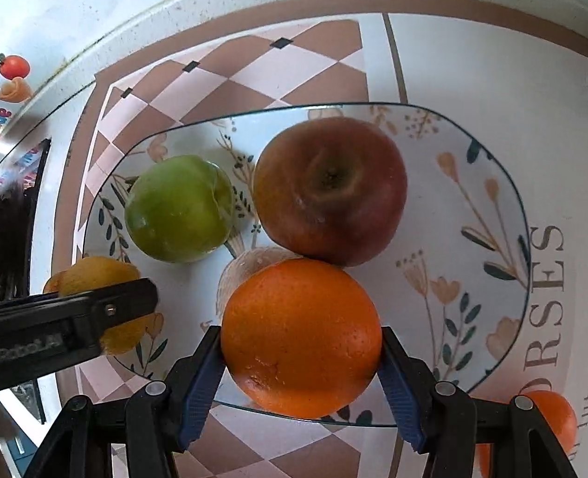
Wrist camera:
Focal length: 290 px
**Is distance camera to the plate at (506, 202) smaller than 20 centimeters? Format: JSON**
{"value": true}

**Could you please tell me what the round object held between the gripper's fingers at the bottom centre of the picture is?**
It looks like an orange citrus fruit, such as an orange or a mandarin.

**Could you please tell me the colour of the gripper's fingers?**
Black

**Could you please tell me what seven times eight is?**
Fifty-six

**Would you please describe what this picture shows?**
A black gripper is holding a round fruit over a plate decorated with leaves and hearts, which also has other fruit on it and sits on a surface with a checked pattern.

